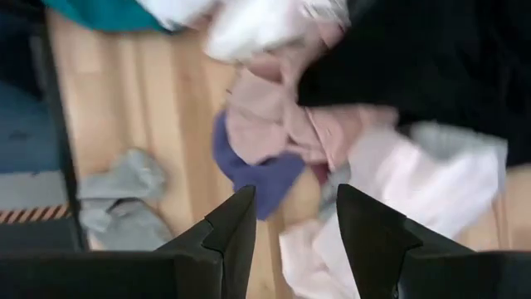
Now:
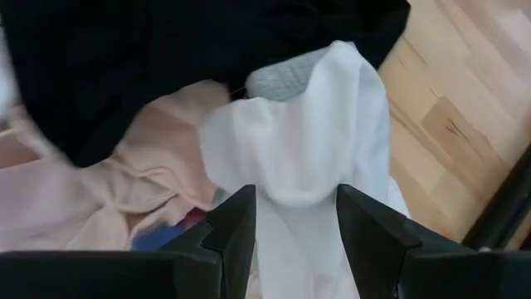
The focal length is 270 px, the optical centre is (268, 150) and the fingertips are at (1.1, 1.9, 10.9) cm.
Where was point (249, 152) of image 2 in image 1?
[390, 169]
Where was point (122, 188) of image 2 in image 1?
[298, 123]
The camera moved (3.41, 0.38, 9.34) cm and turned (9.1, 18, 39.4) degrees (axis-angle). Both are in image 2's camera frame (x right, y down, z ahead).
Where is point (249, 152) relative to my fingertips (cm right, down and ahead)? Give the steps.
In image 1: (390, 169)
Lens distortion: small
With the camera's turn undone = (390, 169) rotated by (-9.1, -18, -39.4) degrees = (303, 157)
Disparity in x = 303 - 249 = 54 px
Pixels from centre = 303 - 268 = 35 px
Depth = (focal length * move right - pixels from centre * move ahead) / disparity = (270 * 3.41 - 35 * 9.34) / 54 = (920.7 - 326.9) / 54 = 593.8 / 54 = 11.0 cm
Right of the camera = (x - centre x) * depth / focal length = (249 - 268) * 11.0 / 270 = -0.8 cm
Down from the camera = (y - centre y) * depth / focal length = (152 - 150) * 11.0 / 270 = 0.1 cm
Offset = (right, down, depth) - fingertips = (-0.8, 0.1, 11.0) - (1.1, 1.9, 10.9) = (-1.9, -1.8, 0.1) cm
Between the fingers? maybe
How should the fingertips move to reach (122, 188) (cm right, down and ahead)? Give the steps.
In image 1: (298, 123)
Lens distortion: small
With the camera's turn undone = (298, 123) rotated by (-9.1, -18, -39.4) degrees = (209, 178)
Disparity in x = 209 - 122 = 87 px
Pixels from centre = 209 - 268 = -59 px
Depth = (focal length * move right - pixels from centre * move ahead) / disparity = (270 * 3.41 - (-59) * 9.34) / 87 = (920.7 - (-551.06)) / 87 = 1471.76 / 87 = 16.9 cm
Right of the camera ~ -9.3 cm
Down from the camera ~ 2.4 cm
Offset = (right, down, depth) - fingertips = (-9.3, 2.4, 16.9) - (1.1, 1.9, 10.9) = (-10.4, 0.5, 6.0) cm
Between the fingers? no
